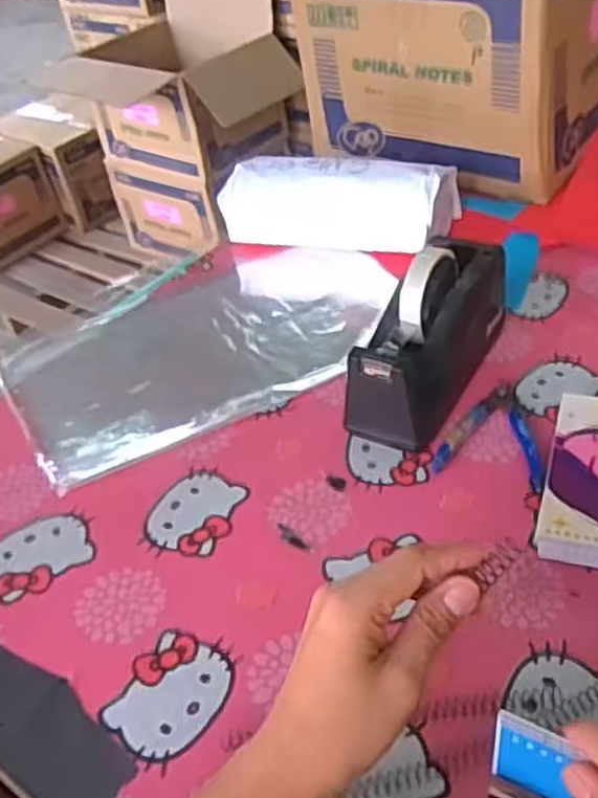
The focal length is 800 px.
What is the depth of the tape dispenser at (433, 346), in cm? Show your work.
Opposite edges: (487, 243), (364, 440)
Real size ≈ 20.4 cm
Apparent size = √((487 − 364)² + (440 − 243)²) = 232 px
Depth = focal length × real size ÷ apparent size = 800 × 20.4 ÷ 232 = 70.3 cm
